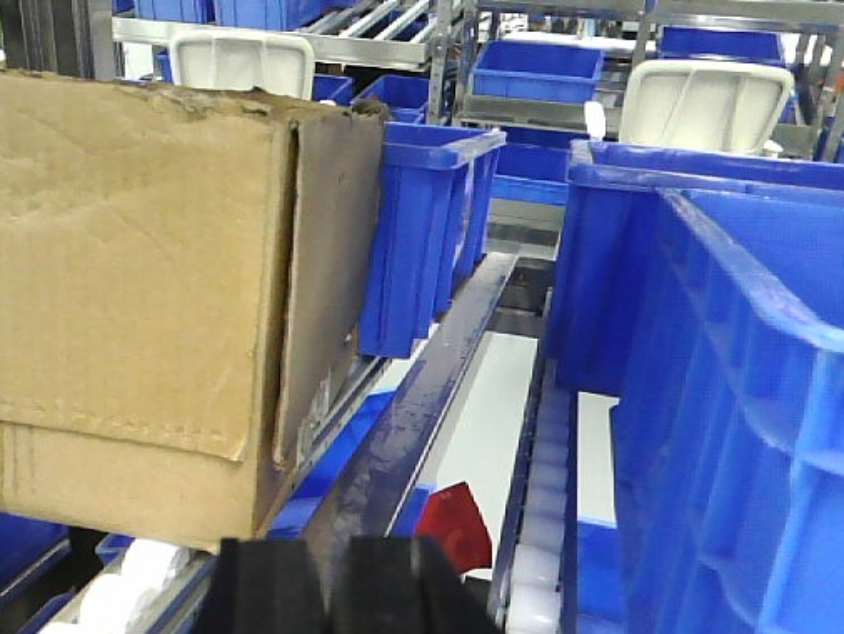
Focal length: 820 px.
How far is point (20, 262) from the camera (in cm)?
35.9
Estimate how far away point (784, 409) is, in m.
0.215
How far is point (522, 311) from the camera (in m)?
0.949
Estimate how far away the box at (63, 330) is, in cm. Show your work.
Real size ≈ 20.5 cm
Opposite edges: (44, 518), (90, 81)
Size in the image = √((90 − 44)² + (518 − 81)²) = 439 px
Distance = focal length × real size / size in the image = 820 × 20.5 / 439 = 38.3 cm
